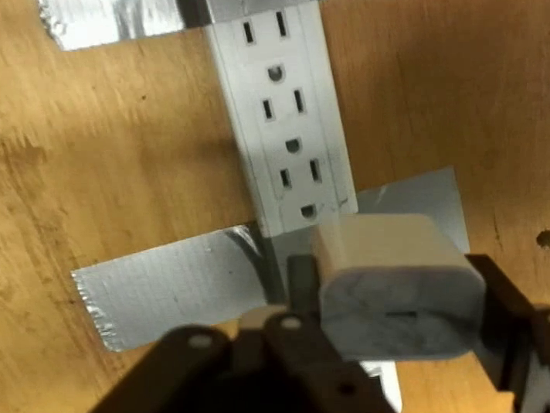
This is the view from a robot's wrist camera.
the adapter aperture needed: 1.7 in
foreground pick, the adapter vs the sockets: the adapter
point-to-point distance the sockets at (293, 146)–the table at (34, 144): 4.4 in
